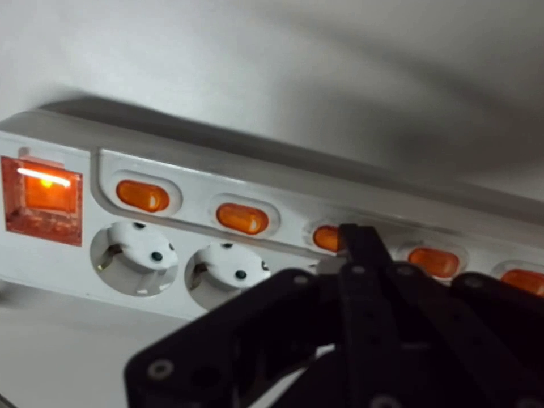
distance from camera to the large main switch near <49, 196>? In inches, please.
6.8 in.

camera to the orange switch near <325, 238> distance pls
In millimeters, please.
174 mm.

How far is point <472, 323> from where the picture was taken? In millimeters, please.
94 mm.

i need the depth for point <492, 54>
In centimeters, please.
17.2 cm.

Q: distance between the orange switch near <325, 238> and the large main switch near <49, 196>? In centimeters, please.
11.5 cm.

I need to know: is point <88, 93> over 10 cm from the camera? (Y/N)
Y.

